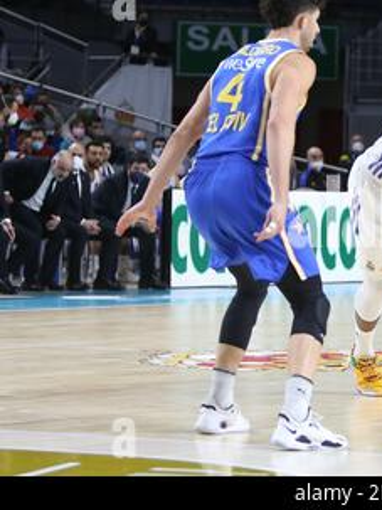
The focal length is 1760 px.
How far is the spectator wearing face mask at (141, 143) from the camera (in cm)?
2696.9
